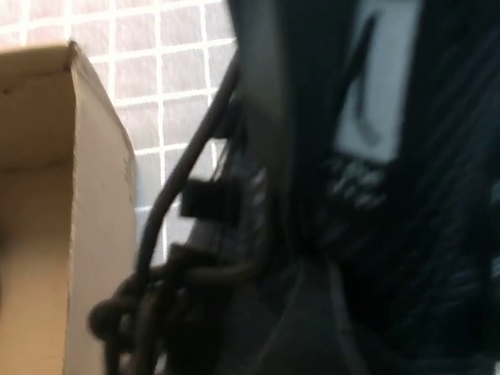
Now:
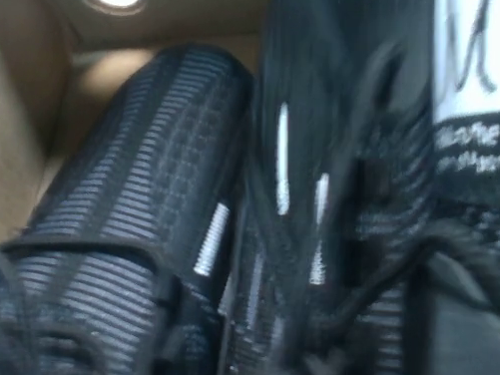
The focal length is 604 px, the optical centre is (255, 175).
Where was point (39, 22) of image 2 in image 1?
out of view
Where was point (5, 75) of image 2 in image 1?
out of view
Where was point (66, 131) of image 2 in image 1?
out of view
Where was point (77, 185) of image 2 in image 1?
out of view
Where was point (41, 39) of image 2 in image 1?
out of view
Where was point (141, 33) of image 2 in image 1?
out of view
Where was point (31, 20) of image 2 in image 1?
out of view
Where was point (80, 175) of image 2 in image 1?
out of view
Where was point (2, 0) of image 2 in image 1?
out of view
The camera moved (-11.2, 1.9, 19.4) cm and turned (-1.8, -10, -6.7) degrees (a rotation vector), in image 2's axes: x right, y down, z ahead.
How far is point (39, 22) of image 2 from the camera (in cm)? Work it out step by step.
Same point in image 1: out of view, so can't triangulate
Depth by eye: about 25.7 cm
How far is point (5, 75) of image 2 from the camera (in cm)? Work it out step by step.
Same point in image 1: out of view, so can't triangulate
Depth by eye: about 24.1 cm
